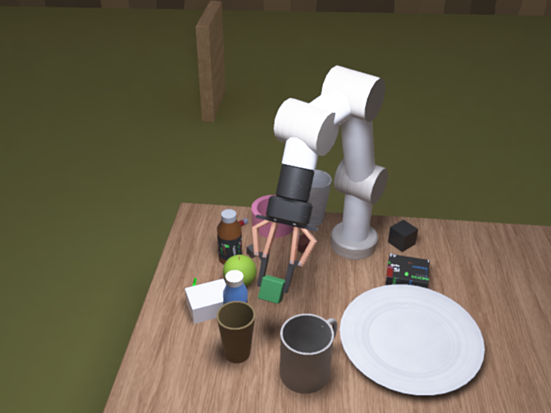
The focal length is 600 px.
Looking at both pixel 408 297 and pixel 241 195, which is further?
pixel 241 195

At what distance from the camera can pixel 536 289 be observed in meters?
1.219

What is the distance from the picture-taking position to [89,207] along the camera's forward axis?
2.476 meters

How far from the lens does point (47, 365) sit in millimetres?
1839

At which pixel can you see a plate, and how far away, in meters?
[412, 339], 1.105 meters

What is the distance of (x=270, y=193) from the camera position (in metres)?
2.571

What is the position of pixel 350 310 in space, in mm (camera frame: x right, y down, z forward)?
(145, 200, 1149)

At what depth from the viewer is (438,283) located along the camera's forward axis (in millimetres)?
1231

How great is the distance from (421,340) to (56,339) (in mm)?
1271

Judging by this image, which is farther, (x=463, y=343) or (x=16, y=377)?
(x=16, y=377)

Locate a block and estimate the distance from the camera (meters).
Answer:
(403, 235), 1.288 meters

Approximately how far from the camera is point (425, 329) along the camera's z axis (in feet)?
3.688

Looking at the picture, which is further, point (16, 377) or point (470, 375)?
point (16, 377)

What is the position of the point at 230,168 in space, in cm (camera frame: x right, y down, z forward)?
(-20.2, -17.3, 272.8)

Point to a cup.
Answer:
[238, 337]

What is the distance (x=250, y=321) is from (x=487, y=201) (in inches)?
70.55

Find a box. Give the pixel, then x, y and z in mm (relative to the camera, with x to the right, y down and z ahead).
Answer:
(407, 271), at (273, 135, 1224)

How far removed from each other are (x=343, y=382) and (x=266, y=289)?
21.0 cm

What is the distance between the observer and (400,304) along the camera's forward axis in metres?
1.173

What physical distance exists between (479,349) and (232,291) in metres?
0.460

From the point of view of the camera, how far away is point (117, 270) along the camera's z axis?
2.179 m
